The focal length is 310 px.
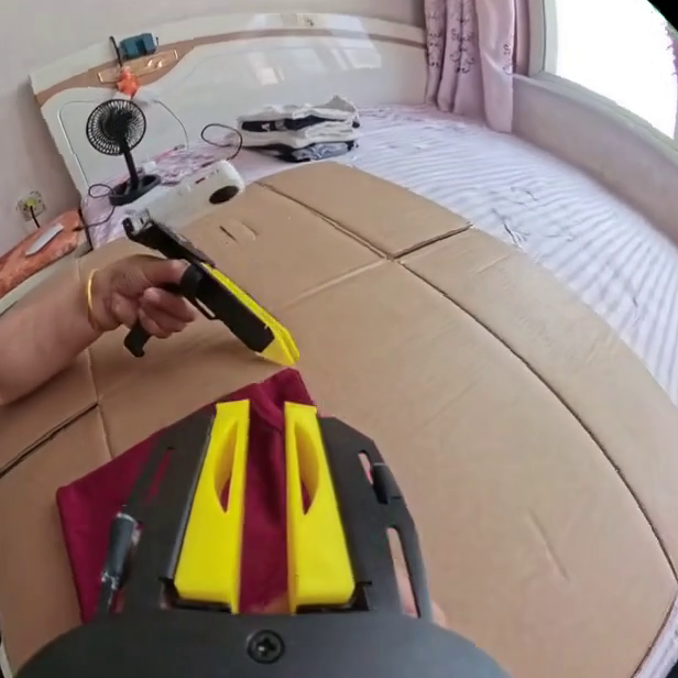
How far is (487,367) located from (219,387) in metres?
0.392

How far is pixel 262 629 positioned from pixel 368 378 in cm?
39.2

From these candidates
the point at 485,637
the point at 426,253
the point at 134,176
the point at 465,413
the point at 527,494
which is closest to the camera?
the point at 485,637

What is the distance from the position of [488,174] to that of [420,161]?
0.948 feet

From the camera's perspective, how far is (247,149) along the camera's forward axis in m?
1.297

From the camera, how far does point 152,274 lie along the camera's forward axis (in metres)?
0.305

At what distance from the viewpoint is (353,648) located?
36 mm

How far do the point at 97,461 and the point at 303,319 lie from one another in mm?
380

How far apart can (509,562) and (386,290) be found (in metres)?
0.452

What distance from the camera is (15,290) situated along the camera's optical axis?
2.629ft

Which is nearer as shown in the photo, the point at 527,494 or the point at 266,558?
the point at 266,558

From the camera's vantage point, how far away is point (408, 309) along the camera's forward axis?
53.0 centimetres

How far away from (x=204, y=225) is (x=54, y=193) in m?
1.303

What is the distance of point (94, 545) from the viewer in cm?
21.1

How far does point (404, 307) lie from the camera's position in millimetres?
533

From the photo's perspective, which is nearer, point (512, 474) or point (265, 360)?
point (512, 474)

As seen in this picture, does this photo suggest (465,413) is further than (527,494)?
Yes

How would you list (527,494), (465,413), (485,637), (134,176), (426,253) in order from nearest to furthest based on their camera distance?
(485,637)
(527,494)
(465,413)
(426,253)
(134,176)

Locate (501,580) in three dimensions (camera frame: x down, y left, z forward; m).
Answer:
(0.238, -0.193, 0.248)

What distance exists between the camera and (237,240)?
2.293ft

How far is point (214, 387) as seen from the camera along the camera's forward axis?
1.311 feet

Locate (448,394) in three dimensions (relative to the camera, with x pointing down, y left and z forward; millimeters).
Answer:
(69, -151, 412)

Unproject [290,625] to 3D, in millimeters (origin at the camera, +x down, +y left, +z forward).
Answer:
(49, 6, 38)
